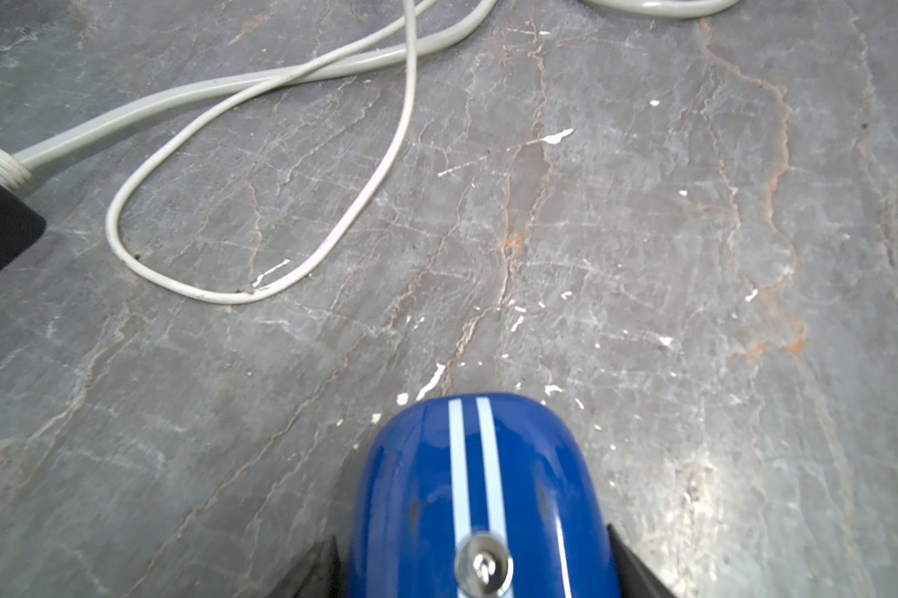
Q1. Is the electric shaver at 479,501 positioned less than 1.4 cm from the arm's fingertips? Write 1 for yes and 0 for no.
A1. 0

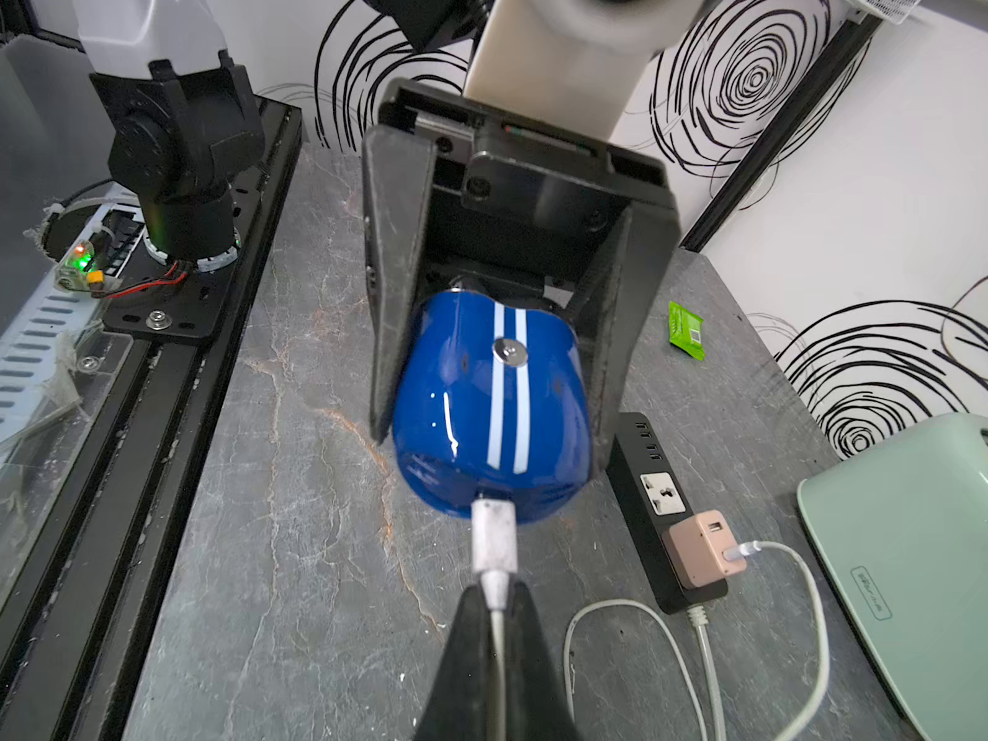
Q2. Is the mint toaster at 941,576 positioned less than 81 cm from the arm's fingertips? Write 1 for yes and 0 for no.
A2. 1

